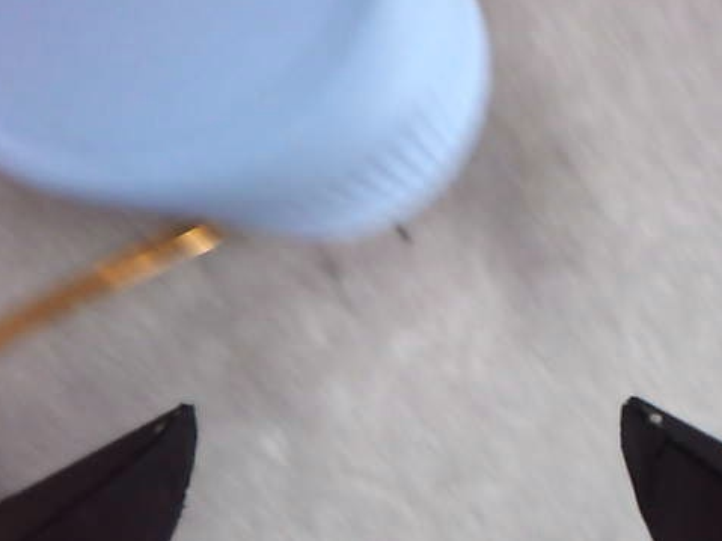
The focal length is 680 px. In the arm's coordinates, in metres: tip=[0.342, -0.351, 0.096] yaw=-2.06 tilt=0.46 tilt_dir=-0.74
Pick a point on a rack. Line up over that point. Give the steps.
Rack: at (68, 299)
Where the gripper would land: (379, 396)
Error right in the image: about -0.091 m
Error up in the image: about 0.030 m
Image right, in the arm's axes = (cos(yaw), sin(yaw)) = (cos(-2.06), sin(-2.06)) = (-0.470, -0.883)
Image up, in the arm's axes = (-sin(yaw), cos(yaw)) = (0.883, -0.470)
Move = error right * image right + error up * image up = -0.091 * (-0.470, -0.883) + 0.030 * (0.883, -0.470) = (0.069, 0.066) m
New position = tip + move = (0.342, -0.351) + (0.069, 0.066) = (0.411, -0.285) m
Length of the move = sqrt(0.069^2 + 0.066^2) = 0.095 m
Lined up to begin with (within 0.02 m)? 0.095 >= 0.02, so no
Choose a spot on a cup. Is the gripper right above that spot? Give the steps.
Cup: at (204, 58)
Where the gripper would land: (379, 396)
Error right in the image: about -0.031 m
Error up in the image: about 0.049 m
Image right, in the arm's axes = (cos(yaw), sin(yaw)) = (cos(-2.06), sin(-2.06)) = (-0.470, -0.883)
Image up, in the arm's axes = (-sin(yaw), cos(yaw)) = (0.883, -0.470)
Move = error right * image right + error up * image up = -0.031 * (-0.470, -0.883) + 0.049 * (0.883, -0.470) = (0.058, 0.004) m
New position = tip + move = (0.342, -0.351) + (0.058, 0.004) = (0.400, -0.347) m
Length of the move = sqrt(0.058^2 + 0.004^2) = 0.058 m
Lined up (within 0.02 m)? 0.058 >= 0.02, so no
